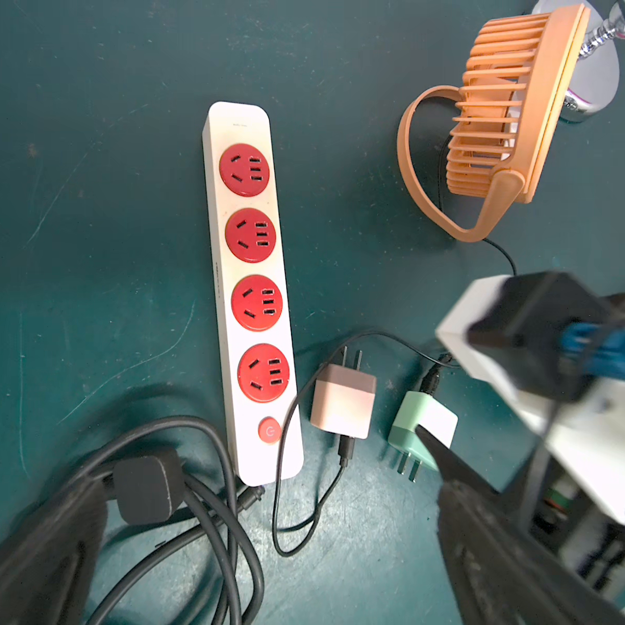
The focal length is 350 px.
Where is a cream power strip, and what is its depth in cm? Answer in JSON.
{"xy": [247, 250], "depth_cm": 23.7}
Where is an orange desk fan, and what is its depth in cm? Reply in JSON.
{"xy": [525, 50], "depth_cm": 23.6}
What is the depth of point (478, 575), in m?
0.08
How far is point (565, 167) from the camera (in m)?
0.40
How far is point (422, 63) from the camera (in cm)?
35.1
